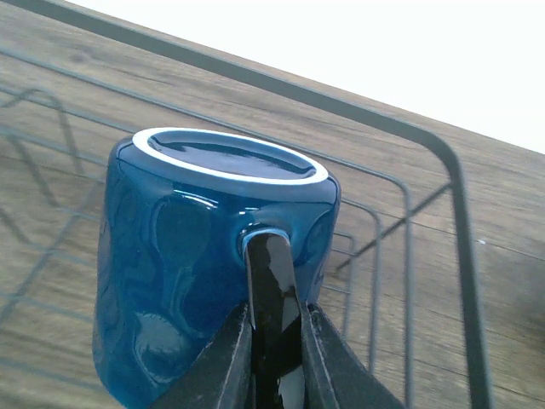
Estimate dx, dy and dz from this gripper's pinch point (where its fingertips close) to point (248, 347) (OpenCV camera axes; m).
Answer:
(-0.006, -0.005, -0.028)

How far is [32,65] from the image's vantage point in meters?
0.32

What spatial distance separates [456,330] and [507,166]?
231 millimetres

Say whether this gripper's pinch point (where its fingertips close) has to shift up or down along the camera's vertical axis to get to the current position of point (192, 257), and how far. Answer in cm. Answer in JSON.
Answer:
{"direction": "up", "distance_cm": 2.0}

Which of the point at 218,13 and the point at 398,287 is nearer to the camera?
the point at 398,287

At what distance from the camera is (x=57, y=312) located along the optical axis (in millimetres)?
201

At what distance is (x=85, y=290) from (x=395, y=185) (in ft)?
0.90

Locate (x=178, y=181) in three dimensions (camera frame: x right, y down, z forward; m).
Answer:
(-0.025, -0.006, 0.091)

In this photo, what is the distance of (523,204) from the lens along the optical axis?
345 millimetres

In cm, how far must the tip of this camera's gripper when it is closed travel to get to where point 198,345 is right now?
2.4

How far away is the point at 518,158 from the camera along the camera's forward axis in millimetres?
390

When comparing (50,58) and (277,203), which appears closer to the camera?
(277,203)

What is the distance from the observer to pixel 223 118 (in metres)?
0.33

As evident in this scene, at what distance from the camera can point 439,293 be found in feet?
0.86

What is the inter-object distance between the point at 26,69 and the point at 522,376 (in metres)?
0.49

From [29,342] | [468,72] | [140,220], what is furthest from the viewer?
[468,72]

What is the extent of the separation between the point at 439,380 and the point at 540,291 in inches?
5.47

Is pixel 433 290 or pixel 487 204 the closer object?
pixel 433 290

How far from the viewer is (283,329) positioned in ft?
0.24

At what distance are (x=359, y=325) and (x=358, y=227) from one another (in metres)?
0.08

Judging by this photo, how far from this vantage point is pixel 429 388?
0.721 ft

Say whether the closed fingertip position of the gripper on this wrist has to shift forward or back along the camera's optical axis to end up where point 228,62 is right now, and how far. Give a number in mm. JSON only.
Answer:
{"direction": "forward", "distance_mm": 90}

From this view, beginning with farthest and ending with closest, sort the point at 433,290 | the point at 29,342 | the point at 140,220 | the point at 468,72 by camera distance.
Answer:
the point at 468,72
the point at 433,290
the point at 29,342
the point at 140,220

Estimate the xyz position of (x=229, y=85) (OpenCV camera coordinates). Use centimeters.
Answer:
(-4.5, -12.9, 36.0)

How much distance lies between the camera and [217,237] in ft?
0.30

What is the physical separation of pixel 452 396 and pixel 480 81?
32.1 centimetres

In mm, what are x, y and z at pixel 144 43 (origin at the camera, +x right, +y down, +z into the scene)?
(-73, -92, 189)
